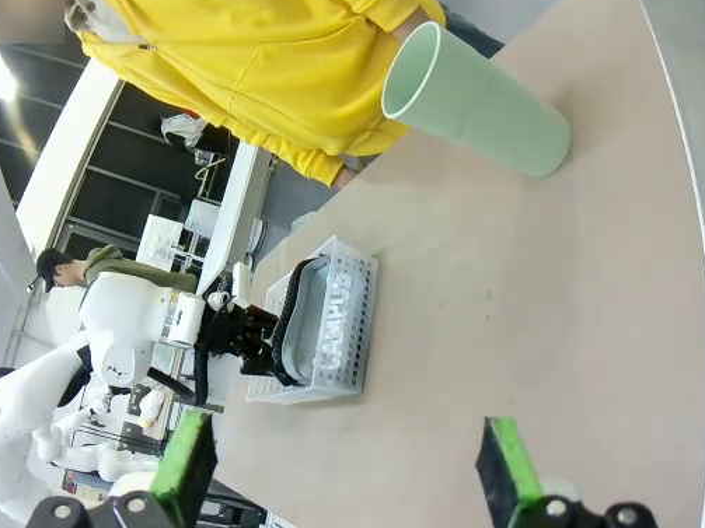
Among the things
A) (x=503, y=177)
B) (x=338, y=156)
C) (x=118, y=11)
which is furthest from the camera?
(x=338, y=156)

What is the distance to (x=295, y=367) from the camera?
0.621m

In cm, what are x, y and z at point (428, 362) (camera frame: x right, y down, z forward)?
(8.1, 10.4, 52.6)

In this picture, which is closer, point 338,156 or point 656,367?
point 656,367

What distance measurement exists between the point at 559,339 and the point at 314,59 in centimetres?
57.4

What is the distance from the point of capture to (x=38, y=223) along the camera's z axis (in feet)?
18.599

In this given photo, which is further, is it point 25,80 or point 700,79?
point 25,80

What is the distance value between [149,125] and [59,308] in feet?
8.884

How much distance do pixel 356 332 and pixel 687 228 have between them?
44.4 centimetres

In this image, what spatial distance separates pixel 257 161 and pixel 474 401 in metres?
1.933

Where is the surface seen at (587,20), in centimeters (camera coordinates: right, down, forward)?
(24.0, -24.3, 42.7)

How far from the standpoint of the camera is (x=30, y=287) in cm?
552.5

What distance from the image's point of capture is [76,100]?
5734mm

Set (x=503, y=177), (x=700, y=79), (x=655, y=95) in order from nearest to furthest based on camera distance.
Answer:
(x=655, y=95) → (x=503, y=177) → (x=700, y=79)

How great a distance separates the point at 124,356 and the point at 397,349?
0.391 metres

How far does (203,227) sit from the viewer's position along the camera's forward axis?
17.594ft

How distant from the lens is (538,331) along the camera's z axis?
0.397m

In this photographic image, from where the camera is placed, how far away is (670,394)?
0.877 ft

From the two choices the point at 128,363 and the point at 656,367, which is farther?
the point at 128,363

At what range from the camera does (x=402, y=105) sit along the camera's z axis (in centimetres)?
42.1

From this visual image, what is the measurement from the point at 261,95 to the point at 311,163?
20.8 centimetres

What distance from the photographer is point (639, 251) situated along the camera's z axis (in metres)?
0.323

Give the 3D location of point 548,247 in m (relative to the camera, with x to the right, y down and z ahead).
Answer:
(0.170, -0.015, 0.415)
